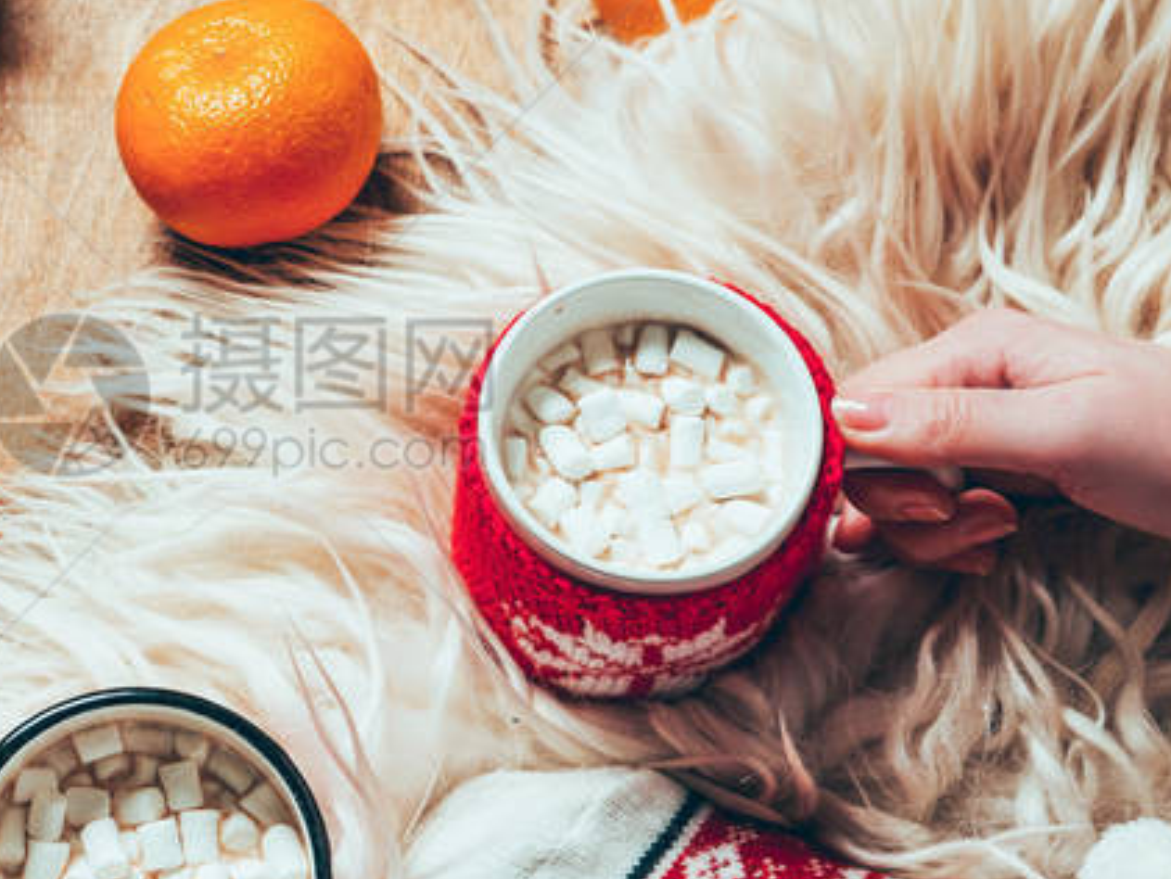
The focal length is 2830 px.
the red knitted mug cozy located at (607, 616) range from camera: 659 millimetres.
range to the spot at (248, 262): 769 millimetres.
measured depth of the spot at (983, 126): 723 millimetres.
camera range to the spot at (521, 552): 663 millimetres.
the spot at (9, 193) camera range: 778 millimetres.
